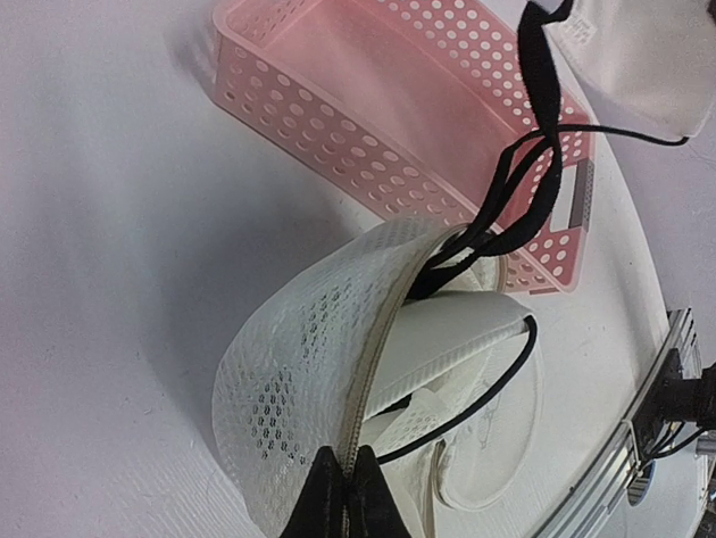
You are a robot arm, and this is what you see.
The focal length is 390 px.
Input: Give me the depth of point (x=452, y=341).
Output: 0.107 metres
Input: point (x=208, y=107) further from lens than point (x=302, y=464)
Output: yes
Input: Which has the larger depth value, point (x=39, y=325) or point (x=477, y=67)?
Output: point (x=477, y=67)
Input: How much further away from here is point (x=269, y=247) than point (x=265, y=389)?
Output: 0.129 metres
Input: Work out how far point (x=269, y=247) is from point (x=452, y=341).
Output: 0.165 metres
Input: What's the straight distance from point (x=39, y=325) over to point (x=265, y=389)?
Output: 0.168 metres
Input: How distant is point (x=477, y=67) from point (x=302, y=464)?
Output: 0.366 metres
